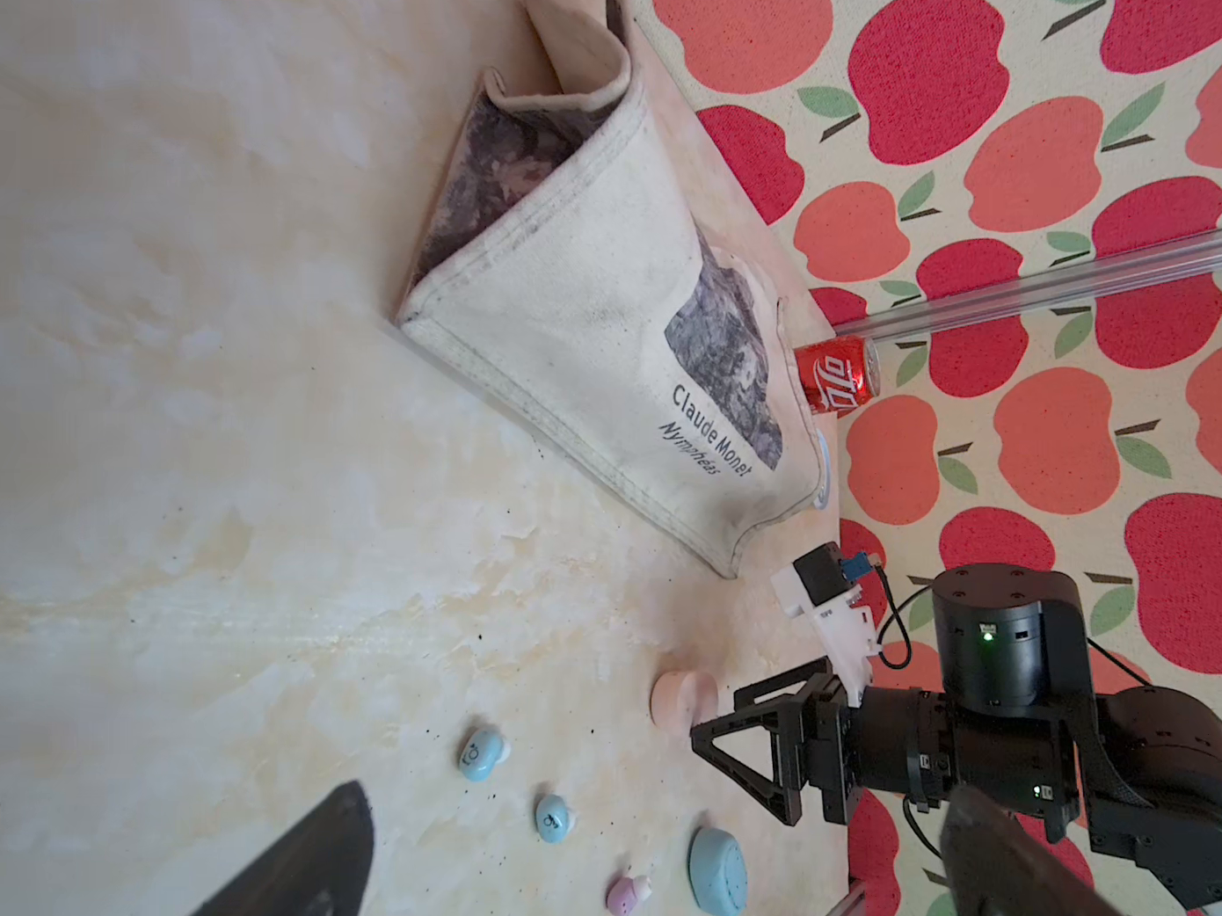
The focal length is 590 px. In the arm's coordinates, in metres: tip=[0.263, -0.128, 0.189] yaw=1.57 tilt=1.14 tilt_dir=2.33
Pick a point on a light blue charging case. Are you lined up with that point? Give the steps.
Light blue charging case: at (716, 857)
Going straight down, the gripper lands at: (185, 716)
Error right in the picture ≈ 0.320 m
Error up in the picture ≈ -0.129 m
Picture right, in the arm's axes = (cos(yaw), sin(yaw)) = (cos(1.57), sin(1.57)) = (0.001, 1.000)
Picture up, in the arm's axes = (-sin(yaw), cos(yaw)) = (-1.000, 0.001)
Move = error right · picture right + error up · picture up = 0.320 · (0.001, 1.000) + (-0.129) · (-1.000, 0.001) = (0.129, 0.320) m
Target = tip + move = (0.263, -0.128) + (0.129, 0.320) = (0.392, 0.192) m
Length of the move = √(0.129² + 0.320²) = 0.345 m
Lined up (within 0.02 m)? 0.345 ≥ 0.02, so no
